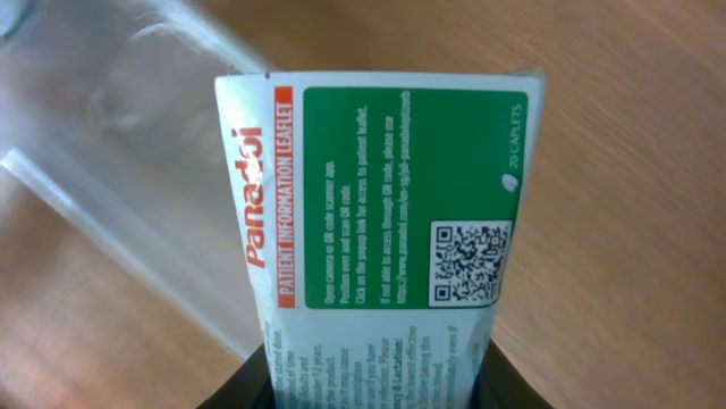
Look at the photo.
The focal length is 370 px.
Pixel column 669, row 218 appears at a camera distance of 283 mm.
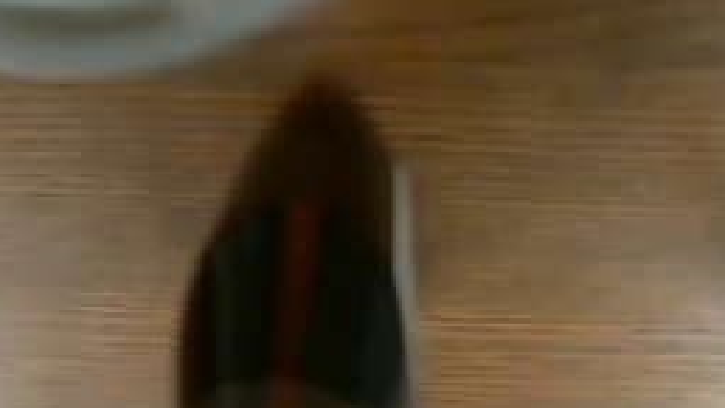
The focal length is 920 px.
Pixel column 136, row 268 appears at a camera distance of 195 mm.
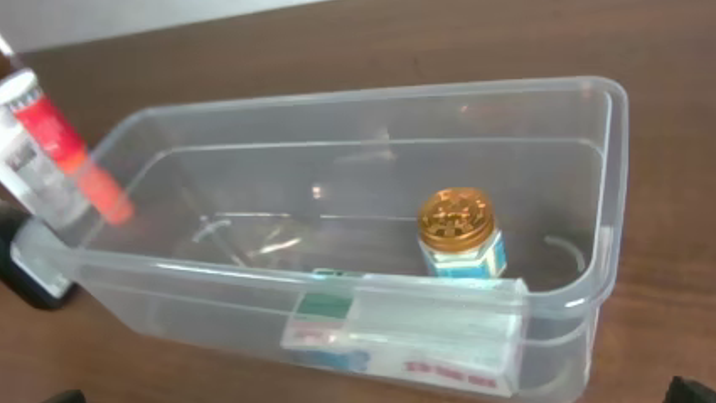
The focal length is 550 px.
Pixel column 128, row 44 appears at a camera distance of 818 mm.
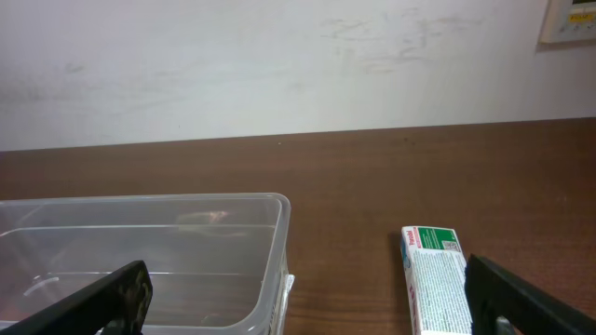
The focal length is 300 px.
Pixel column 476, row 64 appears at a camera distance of 532 mm.
